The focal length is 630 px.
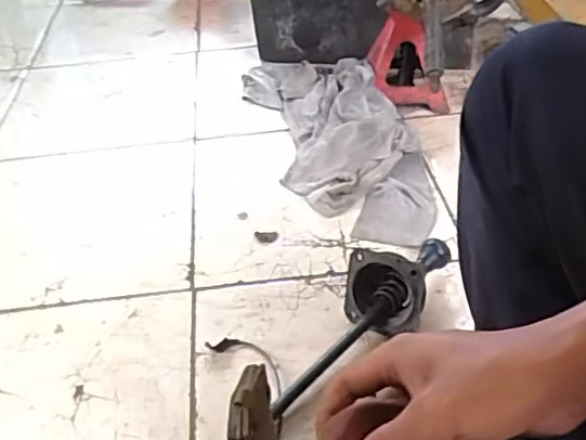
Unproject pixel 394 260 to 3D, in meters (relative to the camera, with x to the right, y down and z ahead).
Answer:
(0.124, 0.049, 0.763)

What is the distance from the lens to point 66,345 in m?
0.785

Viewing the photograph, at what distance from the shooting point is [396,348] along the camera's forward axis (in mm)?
363

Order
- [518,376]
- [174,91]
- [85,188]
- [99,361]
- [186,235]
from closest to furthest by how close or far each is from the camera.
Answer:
[518,376] < [99,361] < [186,235] < [85,188] < [174,91]

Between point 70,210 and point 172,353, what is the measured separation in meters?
0.347

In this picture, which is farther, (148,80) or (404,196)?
(148,80)

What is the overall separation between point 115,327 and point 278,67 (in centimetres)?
70.3

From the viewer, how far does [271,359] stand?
0.772m

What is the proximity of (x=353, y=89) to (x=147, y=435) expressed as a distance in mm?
701

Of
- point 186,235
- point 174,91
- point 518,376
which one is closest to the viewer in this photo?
point 518,376

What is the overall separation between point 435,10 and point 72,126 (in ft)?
2.340

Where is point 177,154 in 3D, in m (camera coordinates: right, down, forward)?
(-0.213, -0.120, 1.146)

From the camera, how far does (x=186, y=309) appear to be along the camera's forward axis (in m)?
0.830

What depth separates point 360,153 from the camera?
1.025 metres

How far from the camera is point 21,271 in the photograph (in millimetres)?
895

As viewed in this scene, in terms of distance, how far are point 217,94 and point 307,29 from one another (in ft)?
0.753

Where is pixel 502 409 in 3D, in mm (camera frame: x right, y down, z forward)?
(105, 95, 317)

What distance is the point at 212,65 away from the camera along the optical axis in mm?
1395

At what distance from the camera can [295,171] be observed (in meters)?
1.037

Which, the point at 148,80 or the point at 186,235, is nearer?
the point at 186,235

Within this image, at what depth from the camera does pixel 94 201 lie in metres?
1.023

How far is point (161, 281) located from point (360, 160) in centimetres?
37.5

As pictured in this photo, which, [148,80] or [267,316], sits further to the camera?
[148,80]
